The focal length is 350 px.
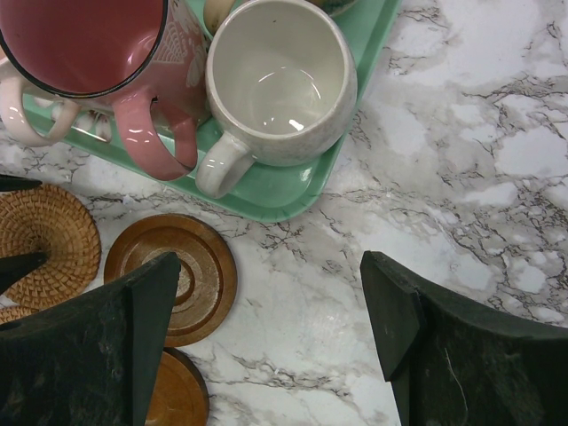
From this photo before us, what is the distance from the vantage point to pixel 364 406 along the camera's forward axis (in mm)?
288

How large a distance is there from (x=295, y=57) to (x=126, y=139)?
0.442ft

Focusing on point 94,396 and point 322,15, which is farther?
point 322,15

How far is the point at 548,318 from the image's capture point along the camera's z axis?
274mm

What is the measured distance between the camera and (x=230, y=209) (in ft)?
0.877

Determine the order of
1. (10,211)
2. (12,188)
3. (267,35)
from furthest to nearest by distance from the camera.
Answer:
(10,211)
(12,188)
(267,35)

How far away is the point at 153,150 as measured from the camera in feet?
0.565

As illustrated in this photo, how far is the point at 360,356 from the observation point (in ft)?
0.936

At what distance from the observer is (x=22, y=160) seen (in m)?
0.296

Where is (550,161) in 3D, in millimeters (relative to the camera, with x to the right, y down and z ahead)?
(205, -41, 267)

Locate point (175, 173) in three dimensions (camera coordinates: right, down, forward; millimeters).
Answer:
(-59, -22, 187)

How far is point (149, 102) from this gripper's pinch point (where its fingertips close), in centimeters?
10.0

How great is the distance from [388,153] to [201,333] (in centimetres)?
20.8

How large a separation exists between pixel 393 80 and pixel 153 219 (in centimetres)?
22.0

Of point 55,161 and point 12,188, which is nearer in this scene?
point 12,188

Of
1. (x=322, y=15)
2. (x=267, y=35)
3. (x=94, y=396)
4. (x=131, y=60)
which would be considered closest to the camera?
(x=94, y=396)

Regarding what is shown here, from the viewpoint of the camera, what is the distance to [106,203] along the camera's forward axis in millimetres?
293

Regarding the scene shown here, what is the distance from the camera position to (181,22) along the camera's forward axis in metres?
0.174

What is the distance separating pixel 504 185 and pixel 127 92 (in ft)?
0.888

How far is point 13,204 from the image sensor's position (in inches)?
11.52

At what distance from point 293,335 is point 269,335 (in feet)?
0.065

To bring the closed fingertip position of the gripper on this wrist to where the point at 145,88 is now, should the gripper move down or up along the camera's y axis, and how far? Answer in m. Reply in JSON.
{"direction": "up", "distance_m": 0.081}

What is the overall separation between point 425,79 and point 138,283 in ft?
0.846

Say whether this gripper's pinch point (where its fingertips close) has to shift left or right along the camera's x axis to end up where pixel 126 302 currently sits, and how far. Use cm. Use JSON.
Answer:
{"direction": "left", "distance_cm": 3.8}

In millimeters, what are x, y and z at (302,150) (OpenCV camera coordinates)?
(10, -38, 206)

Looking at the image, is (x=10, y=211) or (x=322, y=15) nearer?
(x=322, y=15)

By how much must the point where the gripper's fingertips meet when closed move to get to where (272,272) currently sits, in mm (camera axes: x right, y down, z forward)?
(-4, 29, 137)
